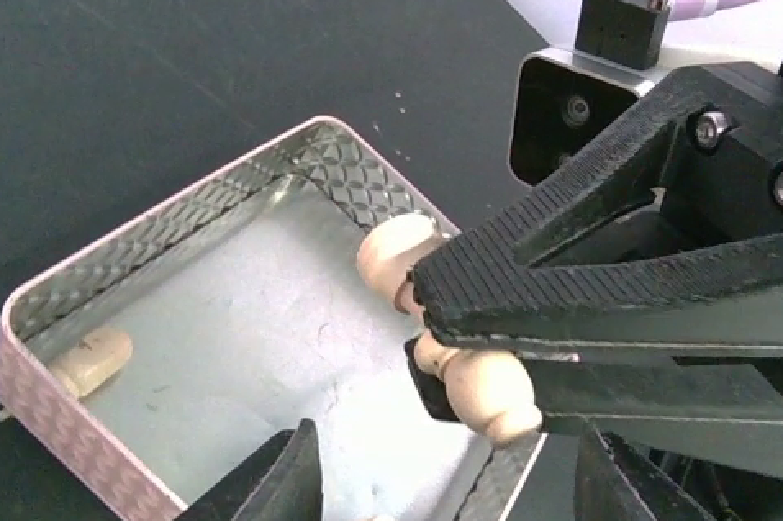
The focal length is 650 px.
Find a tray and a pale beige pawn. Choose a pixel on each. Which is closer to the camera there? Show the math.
Tray: pixel (241, 302), depth ≈ 28.0 cm
Pale beige pawn: pixel (85, 367), depth ≈ 21.5 cm
Comparison: 21.5 < 28.0
Closer to the camera: pale beige pawn
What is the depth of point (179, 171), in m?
0.301
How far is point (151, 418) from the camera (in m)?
0.235
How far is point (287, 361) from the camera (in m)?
0.277
